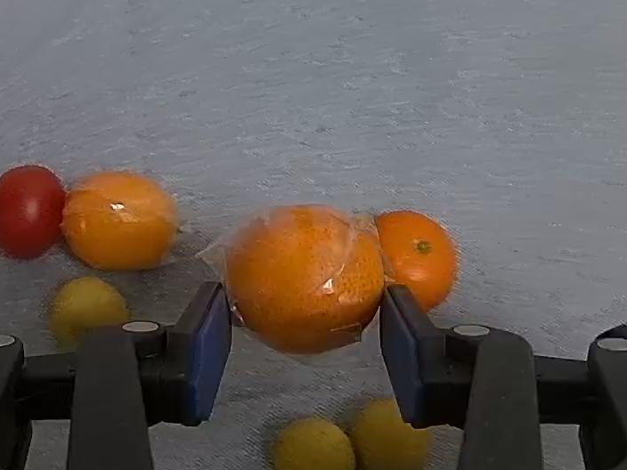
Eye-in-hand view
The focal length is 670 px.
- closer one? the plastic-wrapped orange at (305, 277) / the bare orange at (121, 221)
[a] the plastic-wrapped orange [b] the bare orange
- [a] the plastic-wrapped orange
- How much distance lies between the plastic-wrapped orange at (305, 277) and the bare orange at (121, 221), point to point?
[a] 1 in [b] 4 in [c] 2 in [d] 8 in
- [b] 4 in
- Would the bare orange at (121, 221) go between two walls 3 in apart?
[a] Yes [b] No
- [a] Yes
